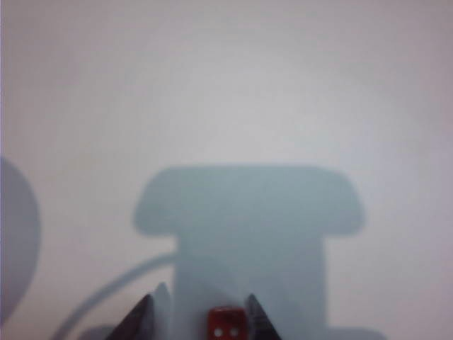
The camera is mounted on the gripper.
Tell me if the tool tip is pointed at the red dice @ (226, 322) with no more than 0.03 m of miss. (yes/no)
Yes
